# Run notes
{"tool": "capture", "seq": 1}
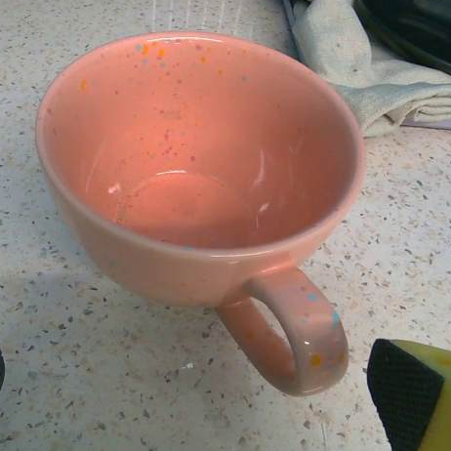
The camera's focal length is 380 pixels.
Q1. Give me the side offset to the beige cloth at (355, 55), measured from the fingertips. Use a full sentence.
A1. I need to move sideways to line up with the beige cloth at (355, 55), and the move is 4.5 in to the right.

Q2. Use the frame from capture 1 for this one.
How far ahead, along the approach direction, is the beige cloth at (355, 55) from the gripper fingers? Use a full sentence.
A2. The forward distance from the fingertips along the approach axis to the beige cloth at (355, 55) is 8.5 in.

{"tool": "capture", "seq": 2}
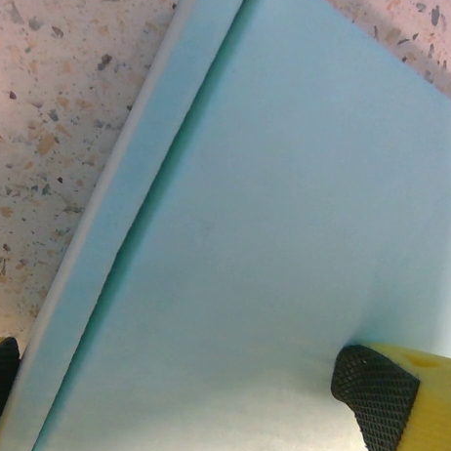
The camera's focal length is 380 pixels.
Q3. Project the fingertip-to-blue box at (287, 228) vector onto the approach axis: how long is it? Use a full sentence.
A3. The approach-axis offset between the TCP and the blue box at (287, 228) is 0.3 in.

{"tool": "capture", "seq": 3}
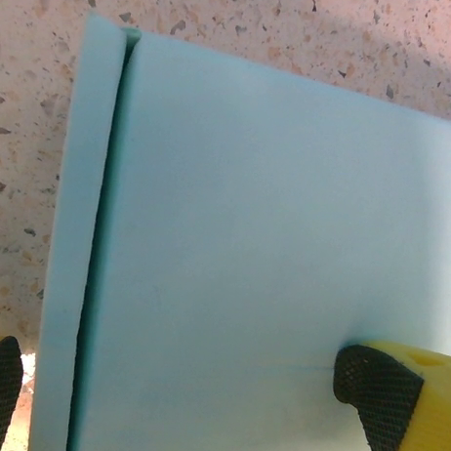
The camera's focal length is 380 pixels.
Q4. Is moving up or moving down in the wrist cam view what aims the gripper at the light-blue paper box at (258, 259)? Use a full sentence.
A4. To line up on the light-blue paper box at (258, 259), the camera view shows the gripper should go up.

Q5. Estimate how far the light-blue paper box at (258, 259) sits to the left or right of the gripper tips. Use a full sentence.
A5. Centering the tool tip on the light-blue paper box at (258, 259) calls for a sideways translation of 0.6 in to the right.

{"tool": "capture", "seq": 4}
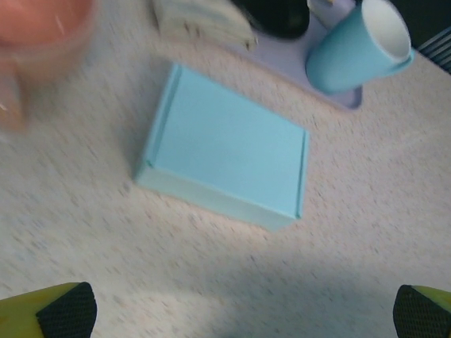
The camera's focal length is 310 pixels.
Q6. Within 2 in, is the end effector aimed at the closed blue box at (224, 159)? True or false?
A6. True

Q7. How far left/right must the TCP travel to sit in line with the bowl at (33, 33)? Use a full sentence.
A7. I need to move sideways to line up with the bowl at (33, 33), and the move is 6.6 in to the left.

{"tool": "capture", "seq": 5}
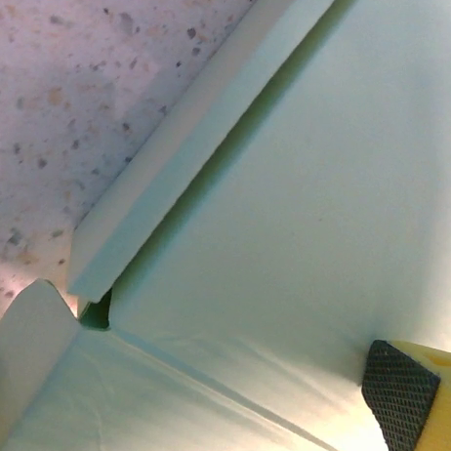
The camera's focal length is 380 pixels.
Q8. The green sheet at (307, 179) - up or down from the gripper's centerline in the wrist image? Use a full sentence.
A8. Aiming the end effector at the green sheet at (307, 179) requires, in the camera image, a move up.

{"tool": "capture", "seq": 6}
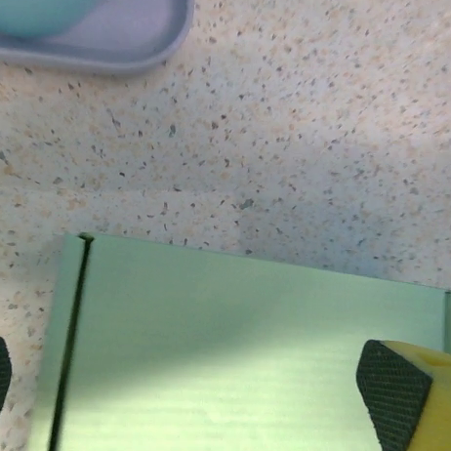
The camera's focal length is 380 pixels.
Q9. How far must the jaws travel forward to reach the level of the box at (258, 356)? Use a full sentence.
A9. Depth-wise, along the approach, the box at (258, 356) lies in front of the fingers by 0.9 in.

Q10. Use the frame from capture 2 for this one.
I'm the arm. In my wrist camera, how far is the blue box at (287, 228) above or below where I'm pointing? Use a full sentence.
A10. In the wrist view, the vertical jog that puts the tool tip in line with the blue box at (287, 228) is 1.3 in up.

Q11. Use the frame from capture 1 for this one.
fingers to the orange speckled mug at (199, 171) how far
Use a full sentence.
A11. Measured at the fingertips, my distance to the orange speckled mug at (199, 171) is 4.7 in.

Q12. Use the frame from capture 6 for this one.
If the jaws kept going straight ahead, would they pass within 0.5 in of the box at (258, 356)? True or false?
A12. False

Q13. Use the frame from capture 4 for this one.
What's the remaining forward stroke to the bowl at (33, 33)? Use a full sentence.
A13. Looking down the gripper's axis, the fingertips are behind the bowl at (33, 33) by 7.9 in.

